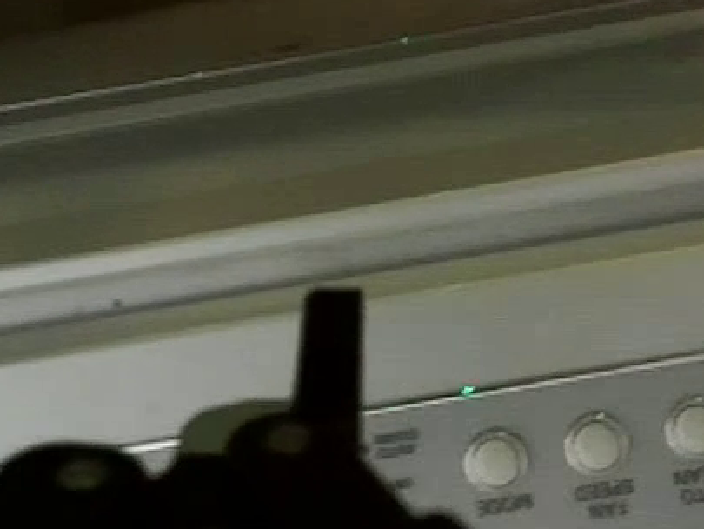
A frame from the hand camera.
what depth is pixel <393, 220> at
About 329 mm.
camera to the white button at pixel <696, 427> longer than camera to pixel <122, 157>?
Nope.
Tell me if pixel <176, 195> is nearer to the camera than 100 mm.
Nope.
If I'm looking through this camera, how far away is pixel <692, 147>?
About 330 mm.
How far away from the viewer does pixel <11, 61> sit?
About 624 mm.
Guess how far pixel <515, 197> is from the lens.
About 327 mm.
